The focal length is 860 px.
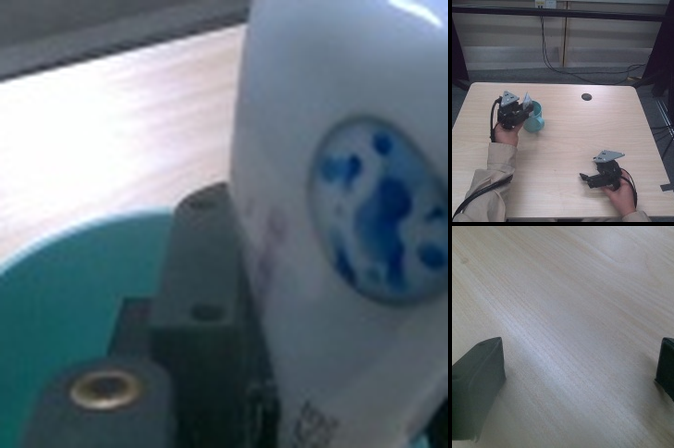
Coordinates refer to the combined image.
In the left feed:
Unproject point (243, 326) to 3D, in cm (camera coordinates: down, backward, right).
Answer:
(0.9, -7.7, 0.2)

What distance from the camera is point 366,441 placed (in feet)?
0.26

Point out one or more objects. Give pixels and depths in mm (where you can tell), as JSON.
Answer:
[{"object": "white tube", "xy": [402, 156]}, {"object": "teal cup", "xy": [6, 358], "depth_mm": 163}]

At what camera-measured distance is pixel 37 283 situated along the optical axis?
16.6 cm

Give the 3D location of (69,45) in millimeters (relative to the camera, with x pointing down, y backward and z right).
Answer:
(-346, -1667, -298)

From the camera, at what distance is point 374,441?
0.08 m

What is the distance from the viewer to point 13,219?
318 mm

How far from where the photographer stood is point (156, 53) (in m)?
0.41

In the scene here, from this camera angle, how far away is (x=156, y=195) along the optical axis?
331 millimetres

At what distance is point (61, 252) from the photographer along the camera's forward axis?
6.59 inches

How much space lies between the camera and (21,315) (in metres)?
0.17

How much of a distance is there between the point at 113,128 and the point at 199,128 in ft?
0.12
